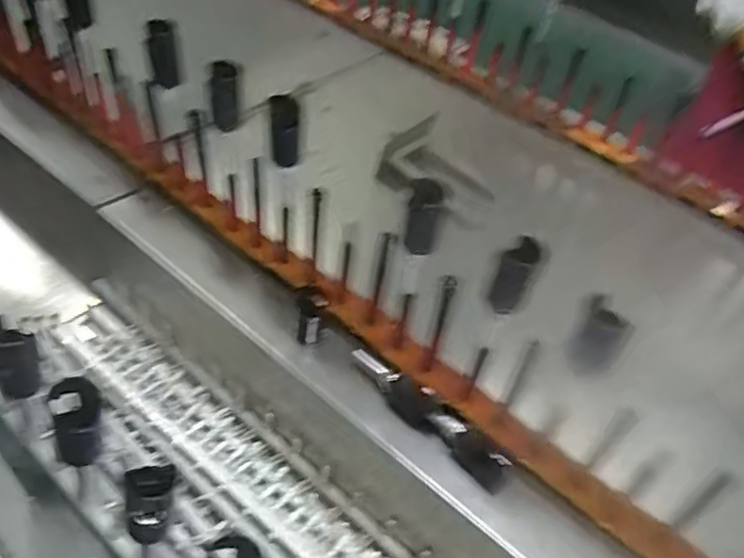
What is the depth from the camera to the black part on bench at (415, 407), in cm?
74.1
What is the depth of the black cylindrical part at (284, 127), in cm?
70.5
